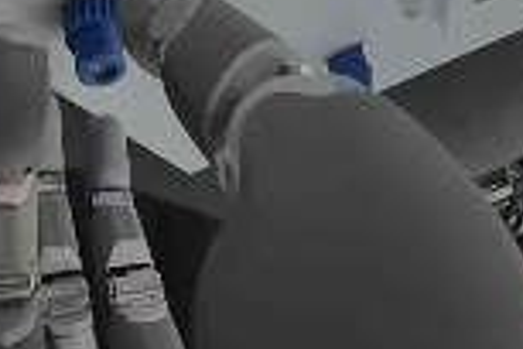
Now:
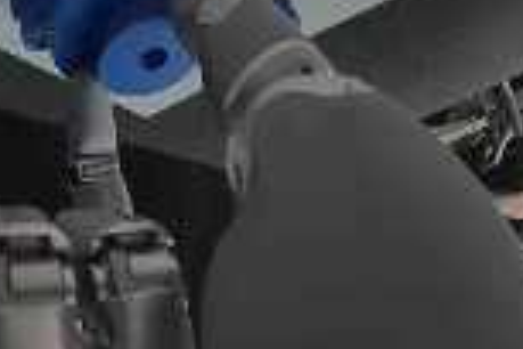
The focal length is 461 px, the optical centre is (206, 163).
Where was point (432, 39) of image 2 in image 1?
[486, 102]
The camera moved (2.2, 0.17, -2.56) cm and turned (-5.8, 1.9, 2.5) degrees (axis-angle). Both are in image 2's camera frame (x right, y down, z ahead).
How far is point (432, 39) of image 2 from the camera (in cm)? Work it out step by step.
Match in image 1: (486, 102)
Lens distortion: too large to triangulate
Estimated depth ~ 36.4 cm
